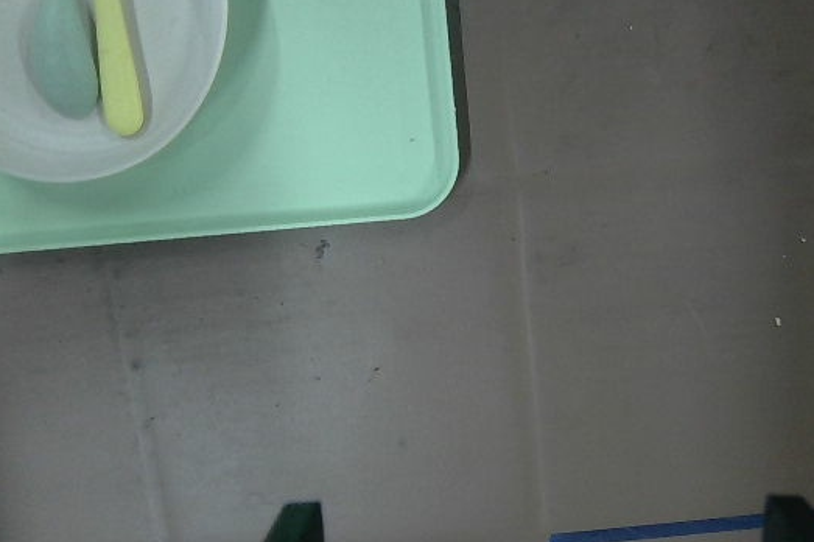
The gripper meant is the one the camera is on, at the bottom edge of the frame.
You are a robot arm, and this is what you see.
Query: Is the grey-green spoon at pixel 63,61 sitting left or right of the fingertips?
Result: I'd say left.
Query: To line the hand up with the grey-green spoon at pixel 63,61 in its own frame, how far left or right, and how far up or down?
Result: Move 256 mm left and 143 mm up.
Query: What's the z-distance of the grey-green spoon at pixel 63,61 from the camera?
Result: 411 mm.
